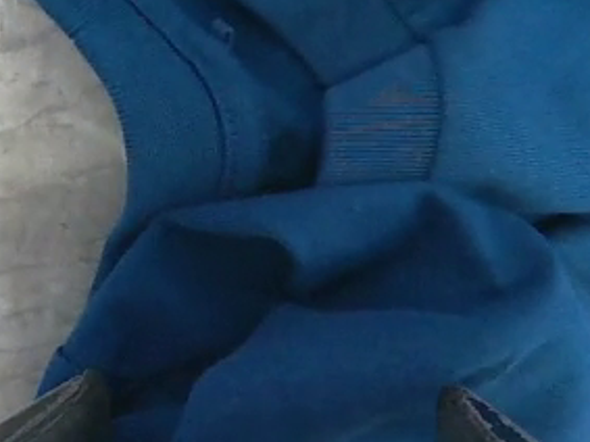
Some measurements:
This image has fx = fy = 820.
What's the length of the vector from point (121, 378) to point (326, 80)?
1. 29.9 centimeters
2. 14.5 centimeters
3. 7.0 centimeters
3. 7.0 centimeters
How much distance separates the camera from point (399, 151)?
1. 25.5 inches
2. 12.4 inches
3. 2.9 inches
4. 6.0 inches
4. 6.0 inches
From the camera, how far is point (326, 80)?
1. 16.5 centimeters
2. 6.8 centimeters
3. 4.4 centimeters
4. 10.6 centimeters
1. 16.5 centimeters
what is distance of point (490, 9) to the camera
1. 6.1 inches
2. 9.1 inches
1. 6.1 inches
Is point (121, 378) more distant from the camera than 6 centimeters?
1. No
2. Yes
2. Yes
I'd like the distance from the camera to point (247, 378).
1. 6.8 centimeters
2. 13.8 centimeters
2. 13.8 centimeters
